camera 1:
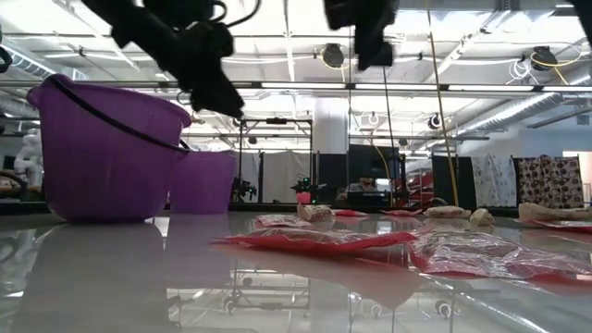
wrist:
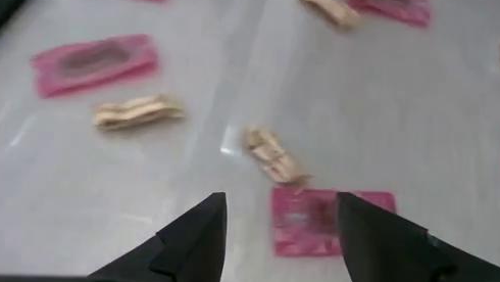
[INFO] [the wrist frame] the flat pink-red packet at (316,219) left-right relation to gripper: right
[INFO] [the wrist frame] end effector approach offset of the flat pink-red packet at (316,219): 0.140 m
